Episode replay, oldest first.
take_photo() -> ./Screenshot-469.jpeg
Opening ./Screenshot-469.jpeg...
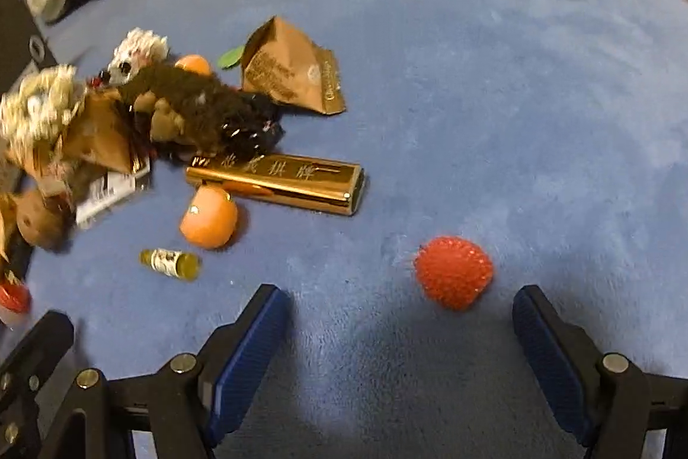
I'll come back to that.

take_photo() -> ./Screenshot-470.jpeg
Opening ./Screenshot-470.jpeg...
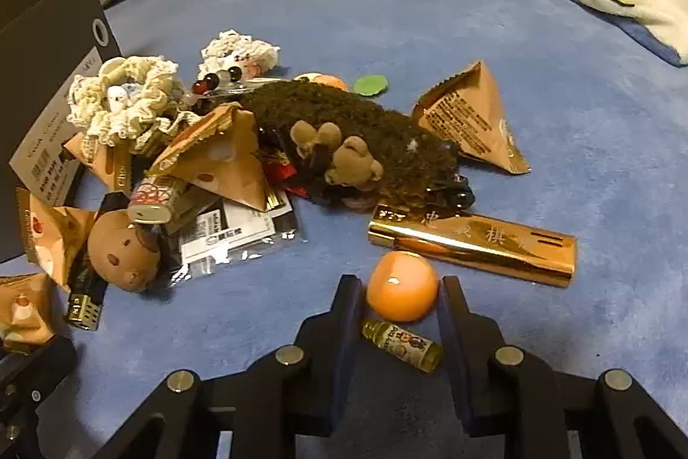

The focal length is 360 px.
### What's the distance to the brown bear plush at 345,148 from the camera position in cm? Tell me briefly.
It's about 12.4 cm away.

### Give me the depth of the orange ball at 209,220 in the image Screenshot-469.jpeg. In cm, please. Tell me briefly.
Roughly 12.0 cm.

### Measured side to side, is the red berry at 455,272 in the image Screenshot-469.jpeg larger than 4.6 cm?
no

